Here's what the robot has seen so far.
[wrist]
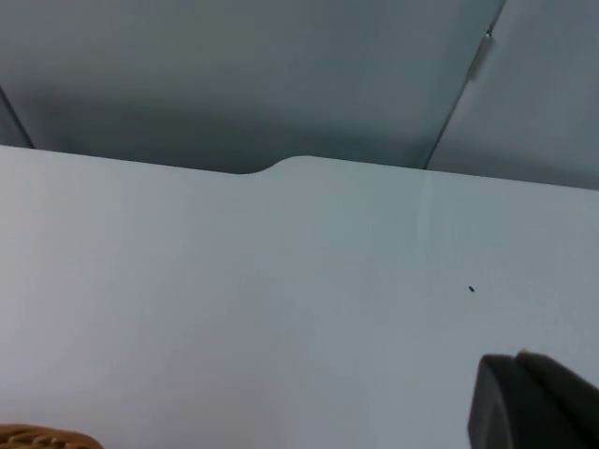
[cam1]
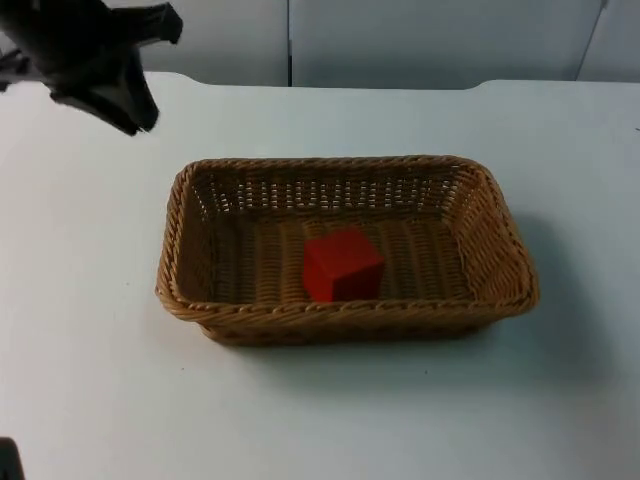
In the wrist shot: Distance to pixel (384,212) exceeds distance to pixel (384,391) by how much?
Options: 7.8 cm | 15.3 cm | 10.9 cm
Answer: 7.8 cm
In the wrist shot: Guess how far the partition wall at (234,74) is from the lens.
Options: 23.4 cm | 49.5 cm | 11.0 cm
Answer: 49.5 cm
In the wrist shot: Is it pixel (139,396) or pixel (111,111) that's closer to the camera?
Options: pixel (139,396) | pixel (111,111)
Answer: pixel (139,396)
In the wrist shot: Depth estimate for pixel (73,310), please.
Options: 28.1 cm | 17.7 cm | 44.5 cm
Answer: 44.5 cm
